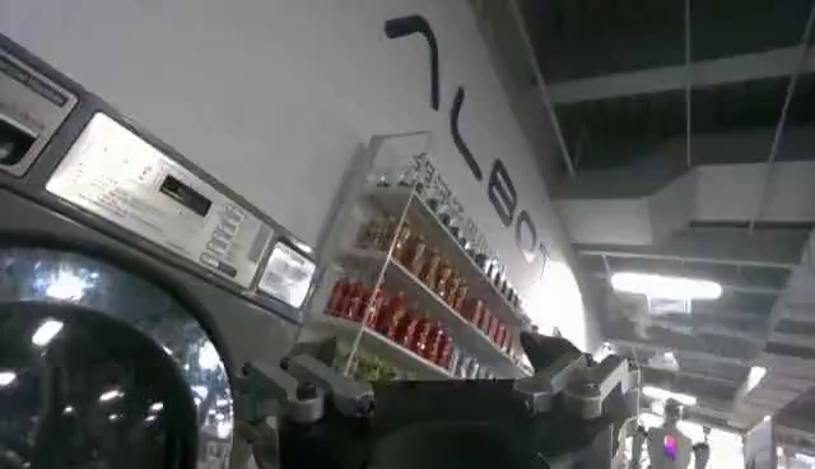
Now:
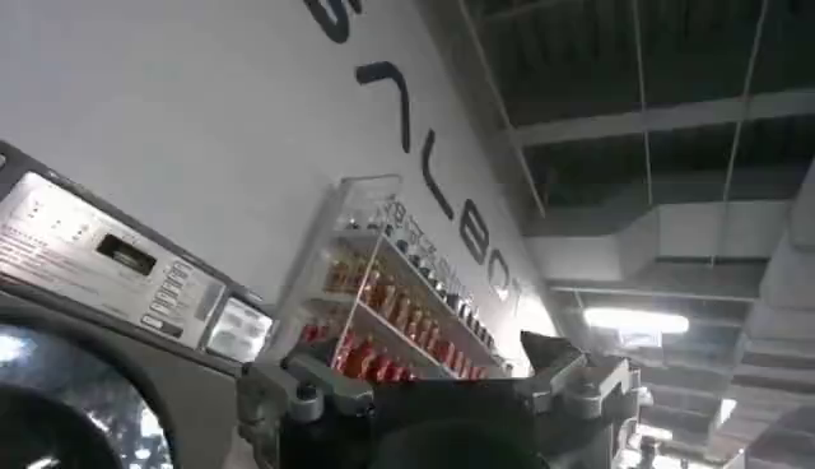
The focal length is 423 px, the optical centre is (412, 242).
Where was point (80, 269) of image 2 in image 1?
[147, 207]
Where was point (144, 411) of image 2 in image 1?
[206, 342]
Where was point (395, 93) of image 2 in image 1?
[425, 49]
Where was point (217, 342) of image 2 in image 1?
[267, 283]
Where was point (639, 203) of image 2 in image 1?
[676, 164]
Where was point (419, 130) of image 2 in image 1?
[449, 87]
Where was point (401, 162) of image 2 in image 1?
[430, 119]
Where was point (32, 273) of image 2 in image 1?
[107, 209]
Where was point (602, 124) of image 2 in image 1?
[641, 79]
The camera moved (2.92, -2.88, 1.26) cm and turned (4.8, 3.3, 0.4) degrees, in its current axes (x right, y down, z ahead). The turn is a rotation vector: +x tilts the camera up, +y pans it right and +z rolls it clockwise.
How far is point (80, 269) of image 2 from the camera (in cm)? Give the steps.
In image 1: (147, 207)
Lens distortion: small
Corrected for the turn = (147, 207) rotated by (-4.8, -3.3, -0.4) degrees = (113, 244)
Shift in x = 113 - 80 = 33 px
Pixels from centre = 113 - 412 = -299 px
Depth = (focal length * move right - pixels from centre * move ahead) / shift = (423 * 2.92 - (-299) * 1.26) / 33 = (1235.16 - (-376.74)) / 33 = 1611.9 / 33 = 48.8 cm
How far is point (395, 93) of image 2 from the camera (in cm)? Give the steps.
In image 1: (425, 49)
Lens distortion: small
Corrected for the turn = (425, 49) rotated by (-4.8, -3.3, -0.4) degrees = (399, 90)
Shift in x = 399 - 395 = 4 px, too small to triangulate
Depth by eye ~ 265.4 cm
